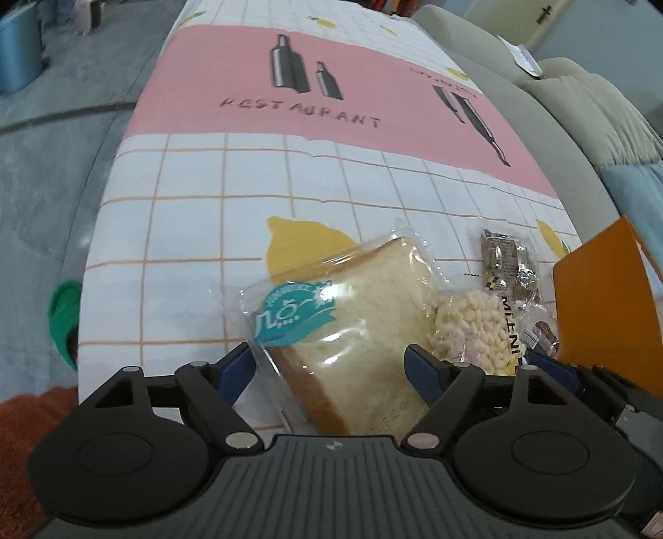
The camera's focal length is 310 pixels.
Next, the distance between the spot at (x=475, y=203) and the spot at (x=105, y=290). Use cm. 32
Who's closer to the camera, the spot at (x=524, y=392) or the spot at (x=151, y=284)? spot at (x=524, y=392)
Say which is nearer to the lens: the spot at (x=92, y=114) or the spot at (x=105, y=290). spot at (x=105, y=290)
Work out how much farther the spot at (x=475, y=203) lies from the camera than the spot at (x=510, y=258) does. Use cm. 5
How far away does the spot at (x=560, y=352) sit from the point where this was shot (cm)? 24
